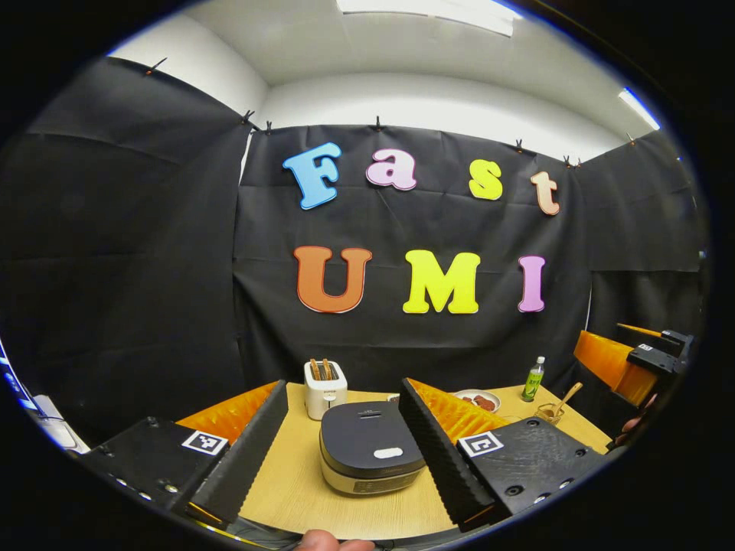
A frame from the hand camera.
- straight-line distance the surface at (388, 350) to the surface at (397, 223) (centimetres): 58.6
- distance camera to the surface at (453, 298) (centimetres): 96.1
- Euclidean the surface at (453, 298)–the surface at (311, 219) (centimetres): 68.8
